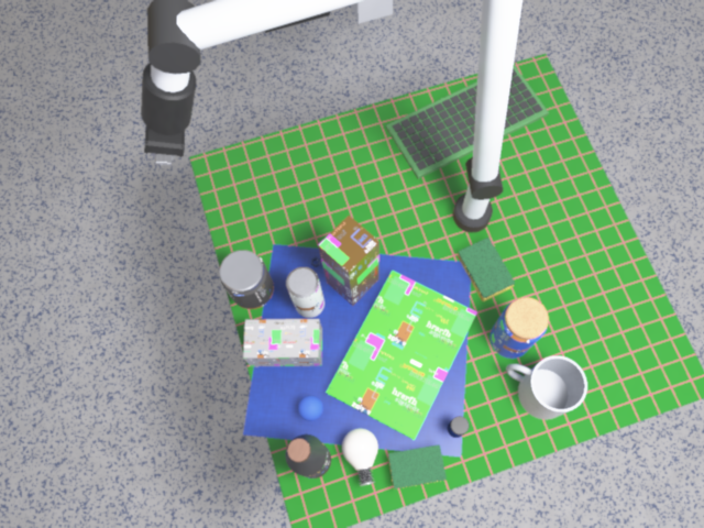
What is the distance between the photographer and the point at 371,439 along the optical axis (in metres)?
1.107

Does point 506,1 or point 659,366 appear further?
point 659,366

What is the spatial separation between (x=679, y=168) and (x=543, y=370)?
1514mm

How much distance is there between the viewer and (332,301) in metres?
1.239

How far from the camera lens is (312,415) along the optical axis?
1136mm

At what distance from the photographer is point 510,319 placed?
41.78 inches

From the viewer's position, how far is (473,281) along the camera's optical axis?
122.5cm

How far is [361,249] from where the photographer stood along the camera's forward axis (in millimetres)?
1063

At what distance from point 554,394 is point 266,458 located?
3.777 ft

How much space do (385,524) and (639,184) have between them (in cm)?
142.2

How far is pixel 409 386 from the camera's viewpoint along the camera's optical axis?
116.5cm

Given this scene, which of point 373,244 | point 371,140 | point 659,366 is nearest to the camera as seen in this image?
point 373,244

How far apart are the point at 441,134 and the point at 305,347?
50.6 cm

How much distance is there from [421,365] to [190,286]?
1.271m

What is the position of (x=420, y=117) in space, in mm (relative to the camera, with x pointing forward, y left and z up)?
(1342, -137, 291)

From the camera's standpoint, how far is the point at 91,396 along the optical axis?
2153mm

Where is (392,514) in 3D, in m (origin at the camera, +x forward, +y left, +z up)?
(2.004, -0.119, -0.741)

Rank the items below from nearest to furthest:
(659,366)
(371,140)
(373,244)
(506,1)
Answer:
(506,1)
(373,244)
(659,366)
(371,140)

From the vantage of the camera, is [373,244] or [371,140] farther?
[371,140]

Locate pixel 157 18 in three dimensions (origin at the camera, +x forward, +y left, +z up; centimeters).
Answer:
(71.9, 20.3, 25.7)

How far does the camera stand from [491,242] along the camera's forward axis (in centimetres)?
124.1

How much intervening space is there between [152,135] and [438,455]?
667 mm
